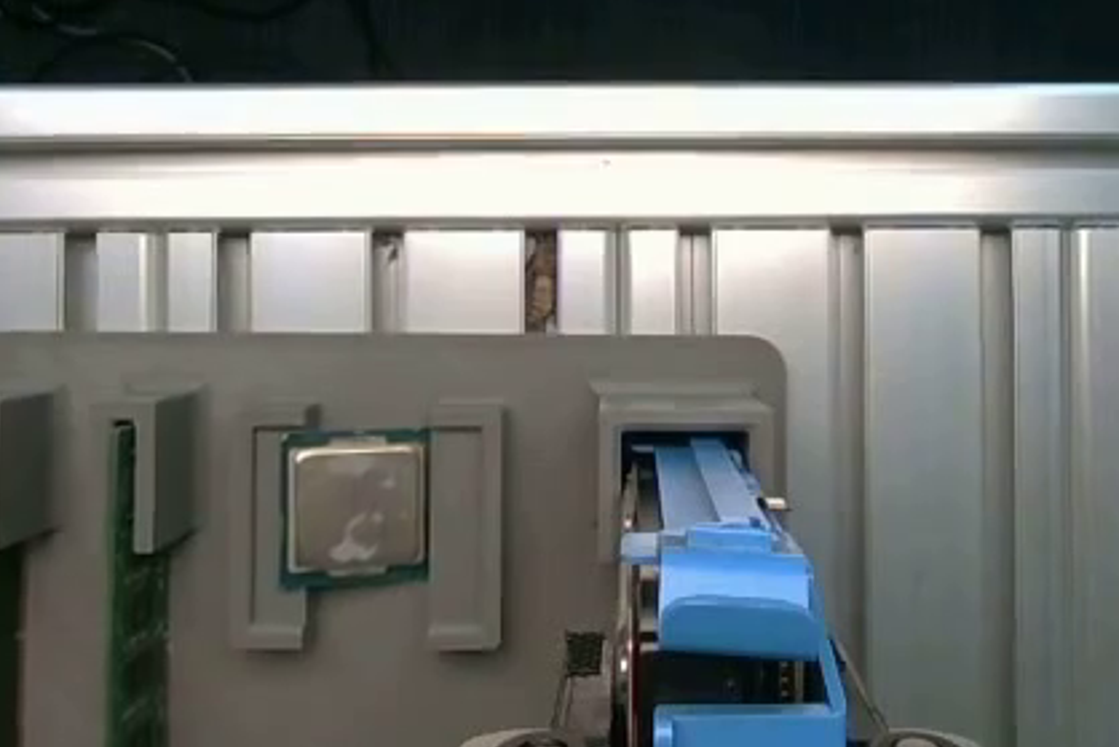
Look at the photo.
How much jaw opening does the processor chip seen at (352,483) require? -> Just about 1.3 inches.
